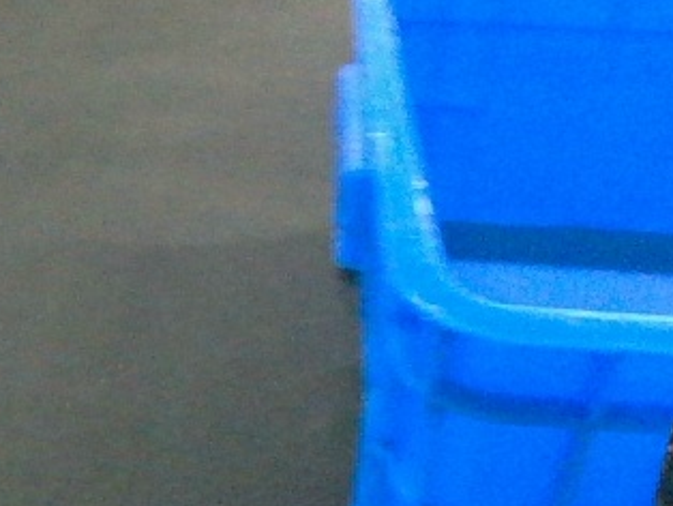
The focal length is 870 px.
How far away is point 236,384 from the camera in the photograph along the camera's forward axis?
42.5 centimetres

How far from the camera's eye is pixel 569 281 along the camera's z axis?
516mm

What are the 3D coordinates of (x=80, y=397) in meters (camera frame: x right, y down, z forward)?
(-0.123, 0.070, 0.406)

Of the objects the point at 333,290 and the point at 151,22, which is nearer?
the point at 333,290

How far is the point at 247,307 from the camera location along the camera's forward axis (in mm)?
480

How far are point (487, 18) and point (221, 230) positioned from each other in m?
0.203

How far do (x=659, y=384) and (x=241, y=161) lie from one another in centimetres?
46.3

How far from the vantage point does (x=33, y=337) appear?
1.452 ft

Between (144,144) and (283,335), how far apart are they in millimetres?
265

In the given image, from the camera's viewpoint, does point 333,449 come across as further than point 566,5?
No

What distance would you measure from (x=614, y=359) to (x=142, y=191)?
0.432m

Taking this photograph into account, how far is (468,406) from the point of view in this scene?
0.226m

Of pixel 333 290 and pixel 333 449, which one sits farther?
pixel 333 290

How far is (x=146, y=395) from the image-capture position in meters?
0.412

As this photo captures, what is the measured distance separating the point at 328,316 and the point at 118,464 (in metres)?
0.152

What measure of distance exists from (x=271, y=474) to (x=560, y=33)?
0.948 feet

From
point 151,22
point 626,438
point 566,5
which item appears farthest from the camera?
point 151,22

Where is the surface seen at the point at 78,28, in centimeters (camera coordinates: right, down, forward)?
(-27.1, -23.6, 88.8)

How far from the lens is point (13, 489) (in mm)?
354

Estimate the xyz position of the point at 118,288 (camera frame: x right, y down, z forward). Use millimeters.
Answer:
(-125, 20, 487)

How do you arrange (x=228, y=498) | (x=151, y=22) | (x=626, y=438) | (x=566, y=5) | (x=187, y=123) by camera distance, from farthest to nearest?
(x=151, y=22) > (x=187, y=123) > (x=566, y=5) > (x=228, y=498) > (x=626, y=438)

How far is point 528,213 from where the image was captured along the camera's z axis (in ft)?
1.818

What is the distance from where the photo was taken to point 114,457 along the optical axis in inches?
14.79
